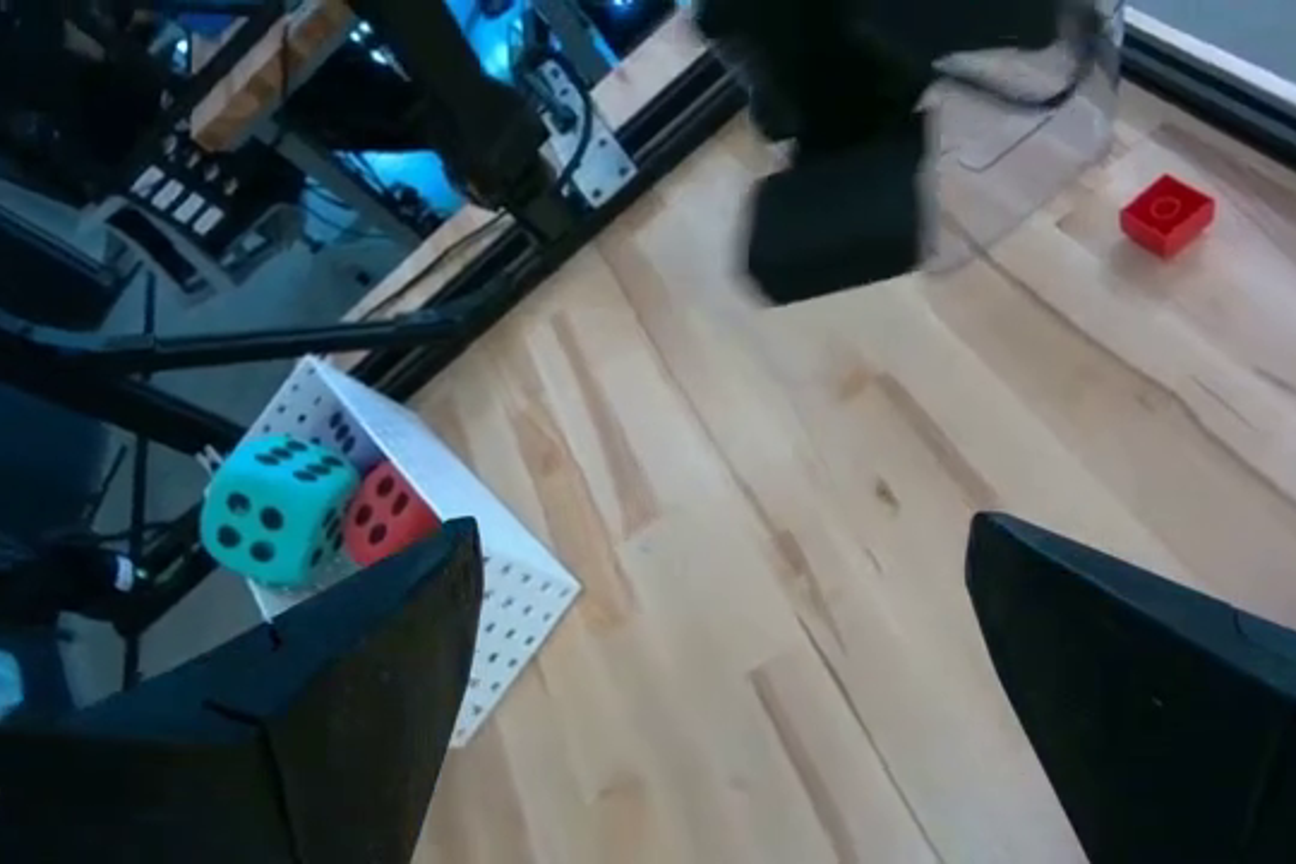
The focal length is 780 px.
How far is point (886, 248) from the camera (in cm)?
24.4
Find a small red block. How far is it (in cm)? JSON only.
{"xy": [1170, 212], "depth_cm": 42.5}
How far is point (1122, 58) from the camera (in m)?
0.49
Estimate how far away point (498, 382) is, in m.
0.69
